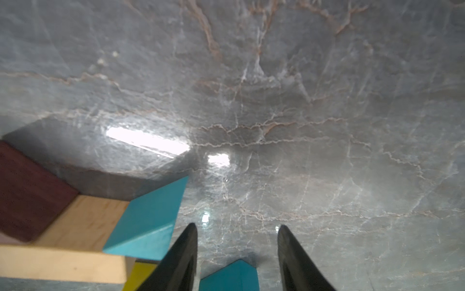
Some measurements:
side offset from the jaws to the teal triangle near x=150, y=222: Left: 4.3 centimeters.
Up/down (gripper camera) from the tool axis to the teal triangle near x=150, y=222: Up.
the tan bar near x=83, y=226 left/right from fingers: Left: 8.0 centimeters.
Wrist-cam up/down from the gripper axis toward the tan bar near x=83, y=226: Up.
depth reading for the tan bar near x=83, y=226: 8.5 centimeters.
